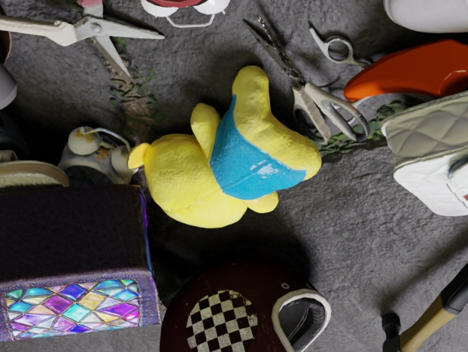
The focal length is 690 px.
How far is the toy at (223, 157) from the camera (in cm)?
75.2
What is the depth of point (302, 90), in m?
0.680
